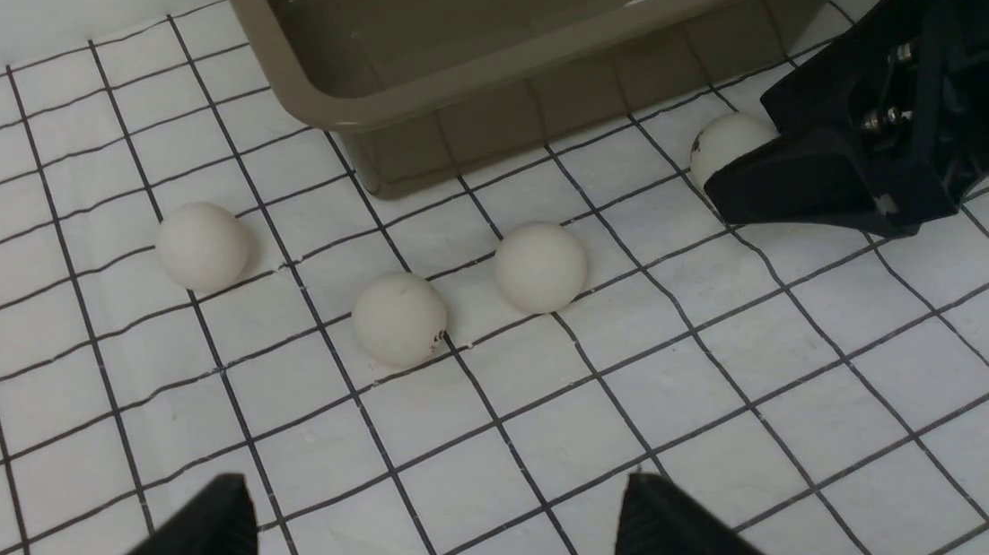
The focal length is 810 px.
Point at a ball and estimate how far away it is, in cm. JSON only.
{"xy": [201, 243], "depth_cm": 36.0}
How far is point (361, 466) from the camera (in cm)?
33.2
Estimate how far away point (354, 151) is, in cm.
36.2
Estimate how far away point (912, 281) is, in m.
0.363
